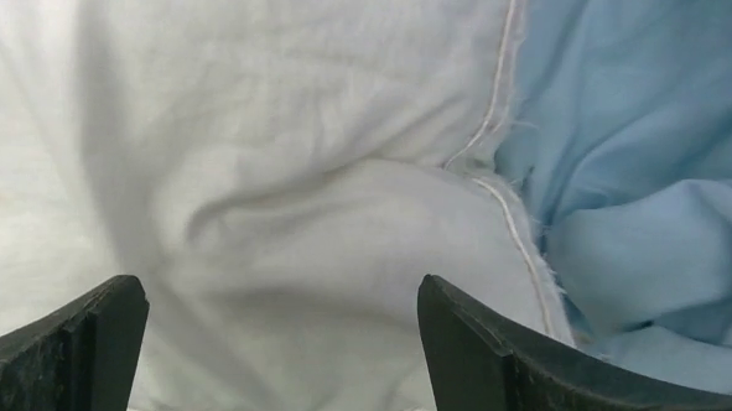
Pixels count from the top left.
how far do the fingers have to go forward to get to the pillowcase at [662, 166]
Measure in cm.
11.1
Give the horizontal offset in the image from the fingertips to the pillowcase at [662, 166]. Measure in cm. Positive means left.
-19.0
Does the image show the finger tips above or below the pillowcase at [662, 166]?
below
